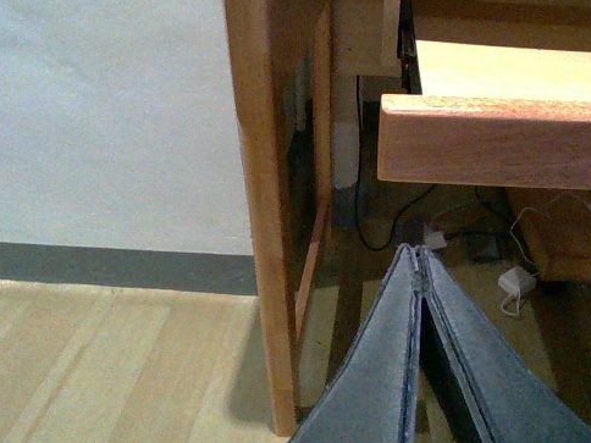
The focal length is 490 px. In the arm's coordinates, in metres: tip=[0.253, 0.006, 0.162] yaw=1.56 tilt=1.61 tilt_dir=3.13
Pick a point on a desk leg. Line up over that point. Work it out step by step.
Desk leg: pixel (260, 192)
Spot straight below the gripper: (393, 441)
Error right in the picture: about -0.115 m
Error up in the picture: about 0.358 m
Picture right, in the arm's axes = (cos(yaw), sin(yaw)) = (cos(1.56), sin(1.56)) = (0.011, 1.000)
Picture up, in the arm's axes = (-sin(yaw), cos(yaw)) = (-1.000, 0.011)
Move = error right * picture right + error up * picture up = -0.115 * (0.011, 1.000) + 0.358 * (-1.000, 0.011) = (-0.359, -0.111) m
Goal = tip + move = (0.253, 0.006) + (-0.359, -0.111) = (-0.106, -0.105) m
Length of the move = sqrt((-0.359)^2 + (-0.111)^2) = 0.376 m
Lined up before moving (within 0.02 m)? 0.376 >= 0.02, so no
